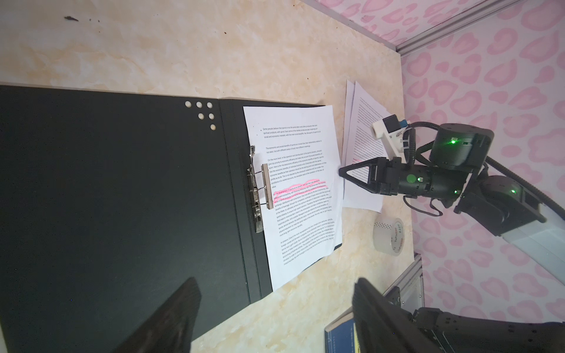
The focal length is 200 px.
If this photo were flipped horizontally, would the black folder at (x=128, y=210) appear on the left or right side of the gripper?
right
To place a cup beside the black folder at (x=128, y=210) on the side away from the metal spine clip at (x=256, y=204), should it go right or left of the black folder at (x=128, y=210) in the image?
left
